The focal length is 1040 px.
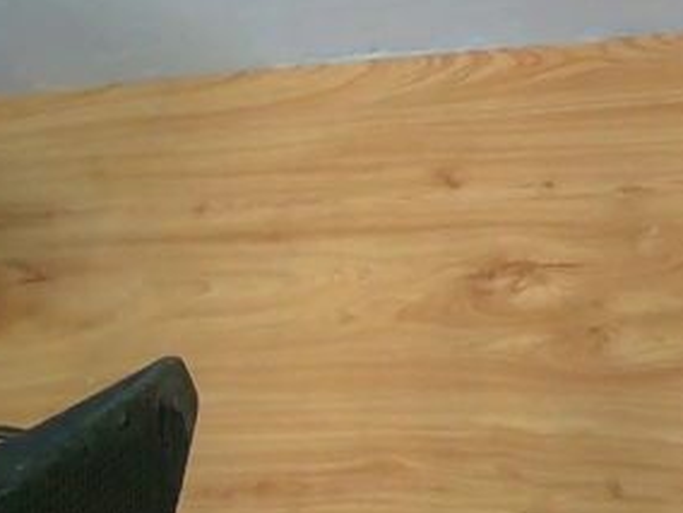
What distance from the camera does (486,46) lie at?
0.604 metres

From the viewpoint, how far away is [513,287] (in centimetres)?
52.7

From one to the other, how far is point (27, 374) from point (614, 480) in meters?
0.335

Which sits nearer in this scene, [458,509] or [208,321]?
[458,509]

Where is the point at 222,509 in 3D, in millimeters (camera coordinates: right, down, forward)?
(-56, 125, 531)

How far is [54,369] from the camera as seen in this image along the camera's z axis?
60.8 centimetres

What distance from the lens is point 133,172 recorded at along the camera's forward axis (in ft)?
2.153

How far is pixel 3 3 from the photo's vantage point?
0.639 metres

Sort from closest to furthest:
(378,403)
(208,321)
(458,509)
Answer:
(458,509) → (378,403) → (208,321)

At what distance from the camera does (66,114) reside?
2.293 ft

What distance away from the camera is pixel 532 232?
1.762ft

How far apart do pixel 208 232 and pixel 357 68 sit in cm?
13.2

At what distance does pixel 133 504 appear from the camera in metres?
0.132

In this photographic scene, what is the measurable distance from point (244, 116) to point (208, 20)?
0.061m

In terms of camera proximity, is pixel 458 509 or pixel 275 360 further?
pixel 275 360

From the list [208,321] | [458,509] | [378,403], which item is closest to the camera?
[458,509]

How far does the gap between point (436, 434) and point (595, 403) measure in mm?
79

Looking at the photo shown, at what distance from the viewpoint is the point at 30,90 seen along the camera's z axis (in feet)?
2.362

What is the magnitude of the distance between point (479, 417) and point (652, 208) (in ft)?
0.460

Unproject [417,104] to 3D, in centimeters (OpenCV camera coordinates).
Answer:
(4.6, -8.8, 60.3)

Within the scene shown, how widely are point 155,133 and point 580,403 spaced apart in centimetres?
32.3

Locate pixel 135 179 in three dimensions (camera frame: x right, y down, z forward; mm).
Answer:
(-120, -47, 653)

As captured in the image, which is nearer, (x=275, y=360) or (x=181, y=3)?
(x=275, y=360)
